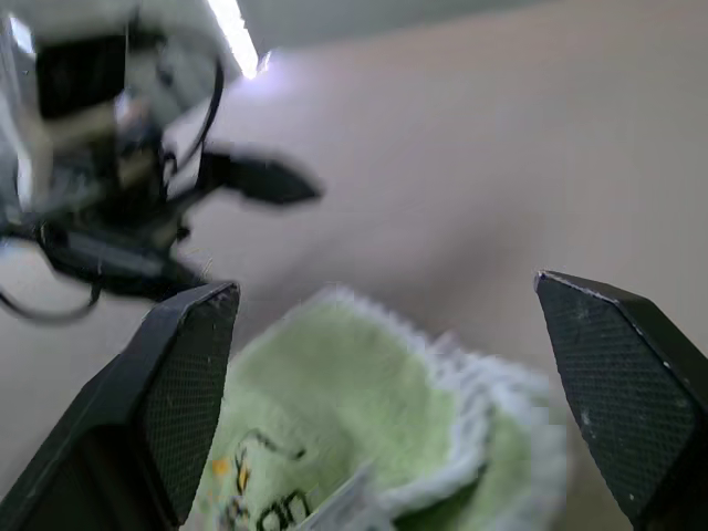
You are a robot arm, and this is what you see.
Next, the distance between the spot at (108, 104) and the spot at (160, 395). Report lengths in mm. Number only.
189
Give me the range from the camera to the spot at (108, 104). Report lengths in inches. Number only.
8.0
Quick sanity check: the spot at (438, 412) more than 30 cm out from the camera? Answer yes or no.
no
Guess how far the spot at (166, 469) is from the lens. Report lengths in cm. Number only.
6.4
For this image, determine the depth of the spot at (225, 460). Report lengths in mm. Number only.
195
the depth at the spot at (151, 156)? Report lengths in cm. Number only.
22.5
